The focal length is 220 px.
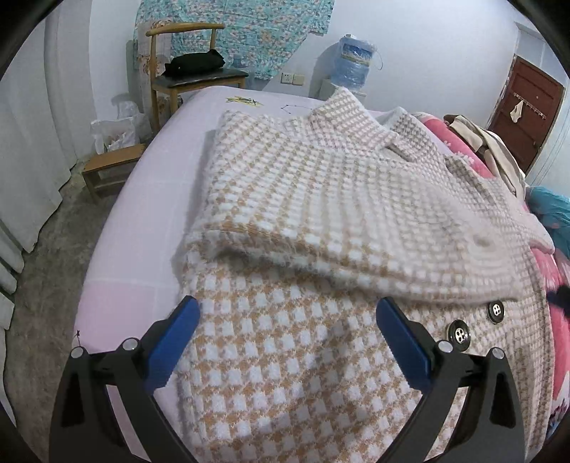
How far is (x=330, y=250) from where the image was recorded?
4.73 inches

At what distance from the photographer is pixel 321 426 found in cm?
8.2

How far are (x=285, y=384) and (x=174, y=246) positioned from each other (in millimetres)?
114

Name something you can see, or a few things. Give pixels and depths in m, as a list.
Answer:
- lilac bed (150, 199): 0.164 m

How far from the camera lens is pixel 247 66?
1.14m

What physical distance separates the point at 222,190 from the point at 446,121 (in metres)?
0.72

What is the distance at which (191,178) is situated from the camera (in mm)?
186

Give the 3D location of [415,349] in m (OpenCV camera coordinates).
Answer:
(0.052, 0.044, 0.068)

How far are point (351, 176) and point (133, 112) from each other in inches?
57.94

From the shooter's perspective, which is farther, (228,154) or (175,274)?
(228,154)

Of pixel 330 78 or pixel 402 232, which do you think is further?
pixel 330 78

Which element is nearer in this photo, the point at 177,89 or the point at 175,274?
the point at 175,274

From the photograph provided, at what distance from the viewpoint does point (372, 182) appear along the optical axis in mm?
196

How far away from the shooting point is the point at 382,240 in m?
0.14

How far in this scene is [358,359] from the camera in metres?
0.11

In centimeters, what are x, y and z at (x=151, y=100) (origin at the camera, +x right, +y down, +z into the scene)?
(-69.9, -73.2, 82.2)

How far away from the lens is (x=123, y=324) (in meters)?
0.10

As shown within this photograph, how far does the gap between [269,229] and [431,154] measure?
1.150ft
